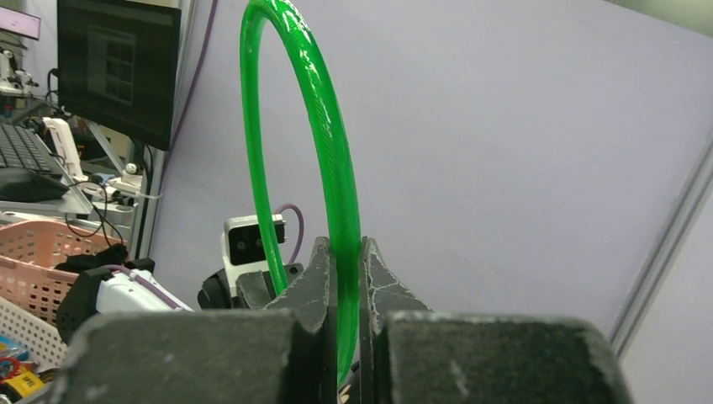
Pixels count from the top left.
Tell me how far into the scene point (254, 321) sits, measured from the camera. 3.4 centimetres
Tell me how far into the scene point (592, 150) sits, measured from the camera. 70.0 centimetres
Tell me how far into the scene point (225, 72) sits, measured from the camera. 66.1 centimetres
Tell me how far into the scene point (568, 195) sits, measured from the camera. 72.1 centimetres
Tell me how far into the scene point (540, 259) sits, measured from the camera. 75.2 centimetres
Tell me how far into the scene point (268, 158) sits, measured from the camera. 70.1 centimetres
